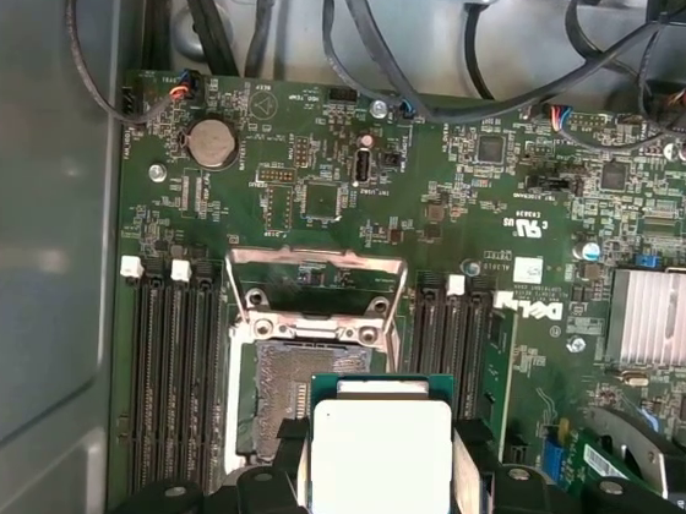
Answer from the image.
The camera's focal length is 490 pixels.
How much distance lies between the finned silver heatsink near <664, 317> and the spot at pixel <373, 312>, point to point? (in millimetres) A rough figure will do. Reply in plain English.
roughly 132 mm
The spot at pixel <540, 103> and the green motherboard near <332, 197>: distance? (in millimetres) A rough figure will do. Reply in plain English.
About 104 mm, straight-line.
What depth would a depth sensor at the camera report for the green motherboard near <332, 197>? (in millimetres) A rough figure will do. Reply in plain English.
It's roughly 219 mm from the lens.
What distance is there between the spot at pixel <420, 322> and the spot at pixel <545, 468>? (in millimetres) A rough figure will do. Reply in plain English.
93 mm
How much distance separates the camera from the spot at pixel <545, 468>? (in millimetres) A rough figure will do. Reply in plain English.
227 mm or so.
